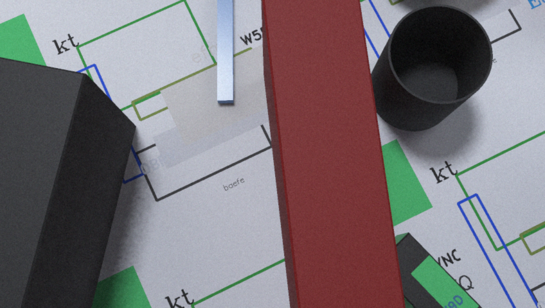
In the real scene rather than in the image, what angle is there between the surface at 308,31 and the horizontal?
around 0°
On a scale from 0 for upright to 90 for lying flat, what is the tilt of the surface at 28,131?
around 90°
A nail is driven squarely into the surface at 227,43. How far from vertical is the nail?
around 0°
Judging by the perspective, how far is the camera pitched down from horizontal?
around 79°
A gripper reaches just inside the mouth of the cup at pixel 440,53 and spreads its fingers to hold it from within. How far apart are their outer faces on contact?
around 0.045 metres
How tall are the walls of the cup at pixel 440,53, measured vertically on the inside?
around 0.048 metres
